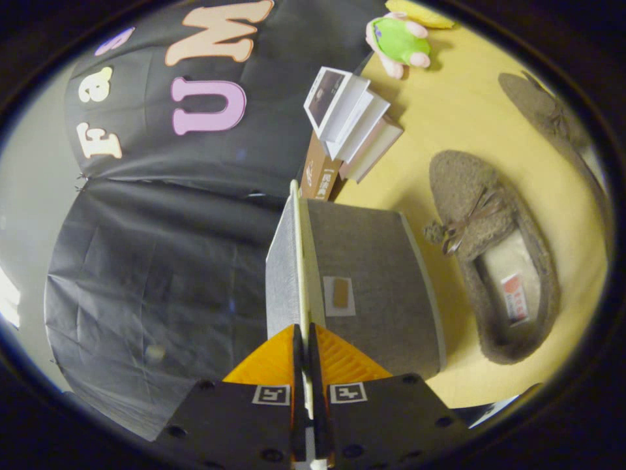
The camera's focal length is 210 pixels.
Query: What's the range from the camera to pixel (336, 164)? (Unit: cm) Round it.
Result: 45 centimetres or so.
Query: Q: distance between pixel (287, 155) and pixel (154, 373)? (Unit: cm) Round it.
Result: Roughly 123 centimetres in a straight line.
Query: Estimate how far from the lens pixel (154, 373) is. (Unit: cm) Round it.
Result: Depth: 48 centimetres.
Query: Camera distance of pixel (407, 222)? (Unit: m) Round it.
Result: The depth is 0.30 metres.
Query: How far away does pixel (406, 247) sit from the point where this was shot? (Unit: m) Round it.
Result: Somewhere near 0.26 metres.
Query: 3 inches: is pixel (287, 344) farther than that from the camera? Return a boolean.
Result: True
